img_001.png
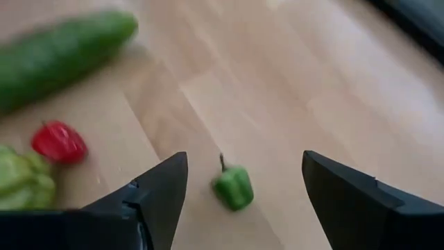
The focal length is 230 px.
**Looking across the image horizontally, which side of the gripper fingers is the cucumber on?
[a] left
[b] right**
[a] left

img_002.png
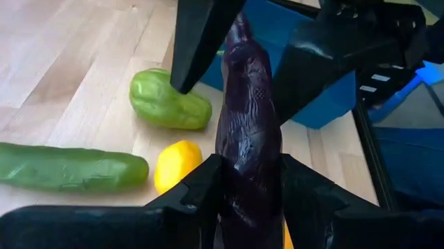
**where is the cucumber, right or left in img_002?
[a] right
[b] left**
[b] left

